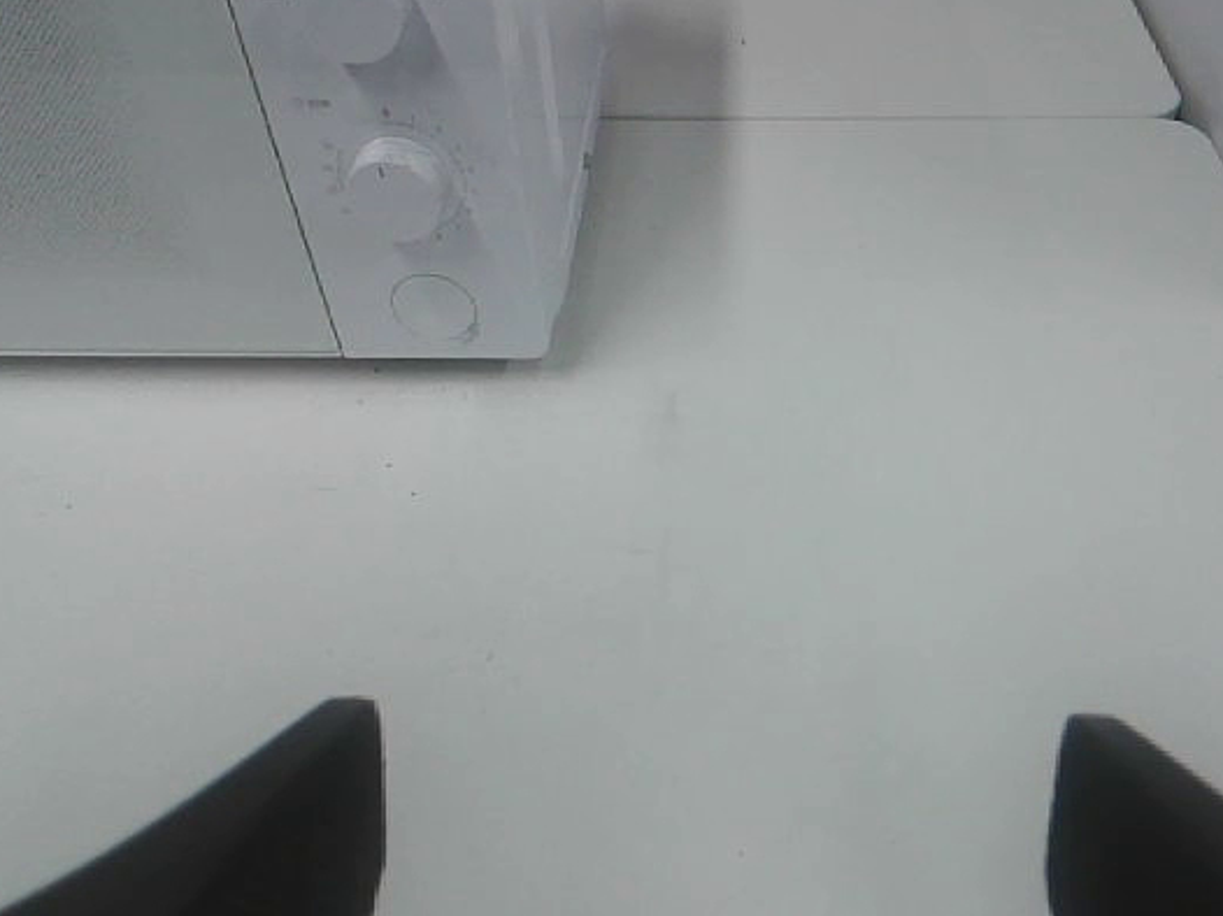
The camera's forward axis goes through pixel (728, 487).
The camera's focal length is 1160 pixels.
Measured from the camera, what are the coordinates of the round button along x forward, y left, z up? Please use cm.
[49.6, 12.5, 7.4]
